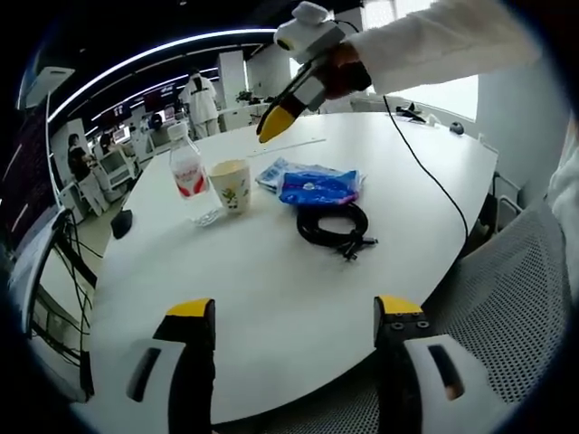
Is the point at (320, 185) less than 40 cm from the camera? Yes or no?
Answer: Yes
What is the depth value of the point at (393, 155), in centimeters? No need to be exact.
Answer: 52 cm from the camera.
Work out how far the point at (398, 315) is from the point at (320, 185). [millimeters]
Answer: It's about 266 mm.
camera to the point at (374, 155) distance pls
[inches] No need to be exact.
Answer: Its depth is about 20 in.
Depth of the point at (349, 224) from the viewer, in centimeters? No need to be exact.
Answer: I'd say 28 cm.
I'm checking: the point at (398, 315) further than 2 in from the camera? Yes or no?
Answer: Yes
